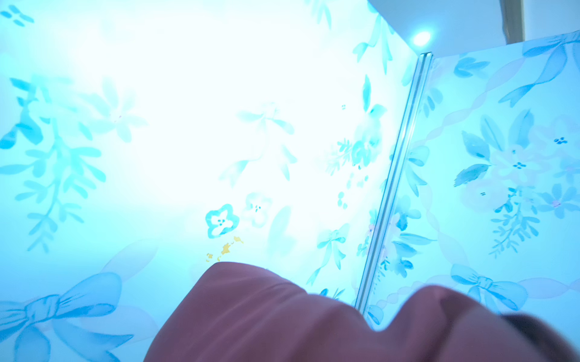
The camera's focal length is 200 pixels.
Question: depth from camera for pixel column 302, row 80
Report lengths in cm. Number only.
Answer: 40.4

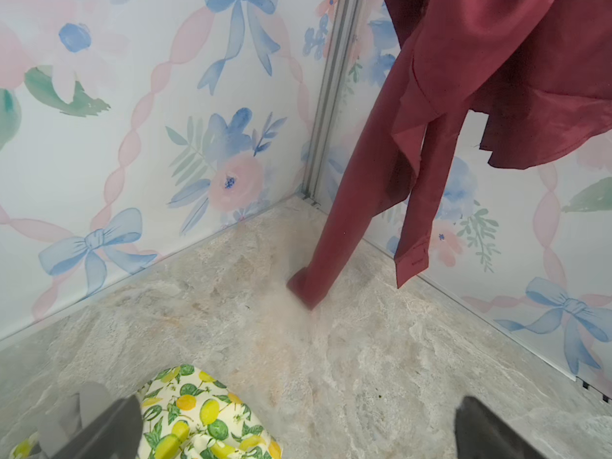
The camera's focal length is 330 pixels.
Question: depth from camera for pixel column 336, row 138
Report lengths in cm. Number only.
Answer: 78.2

